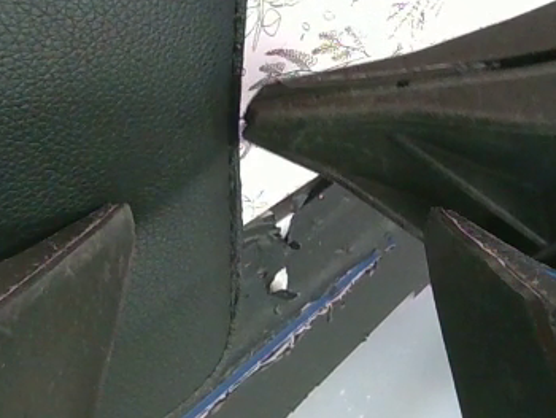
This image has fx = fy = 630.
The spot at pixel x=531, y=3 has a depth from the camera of 0.368 metres.
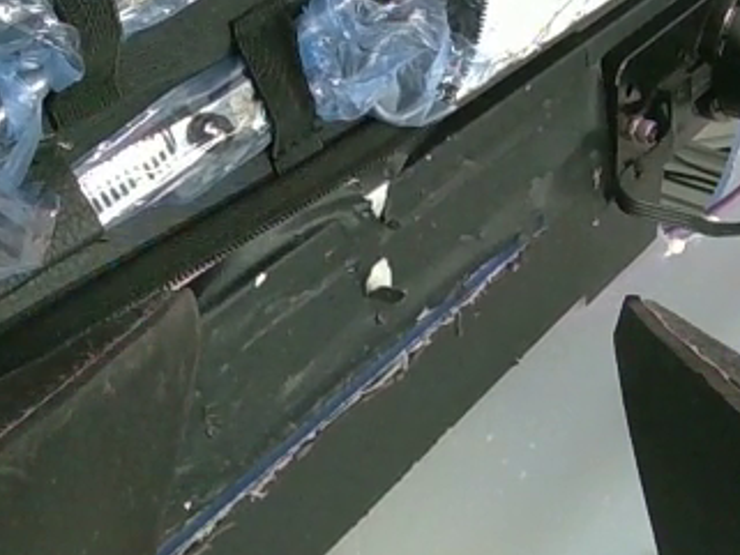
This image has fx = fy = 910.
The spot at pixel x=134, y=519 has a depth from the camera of 0.124 metres.
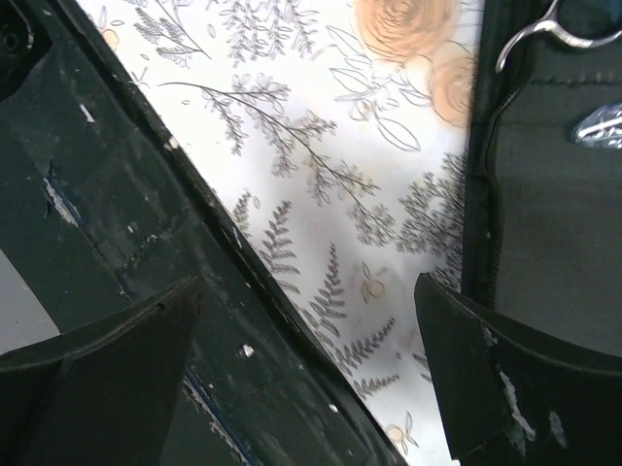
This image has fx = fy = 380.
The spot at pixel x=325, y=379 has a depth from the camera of 0.191 metres.
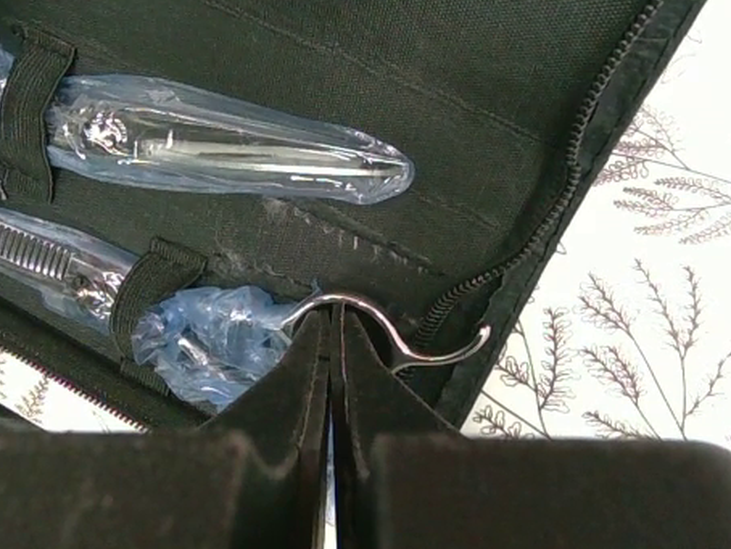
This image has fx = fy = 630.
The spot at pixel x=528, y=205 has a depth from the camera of 0.135 metres.
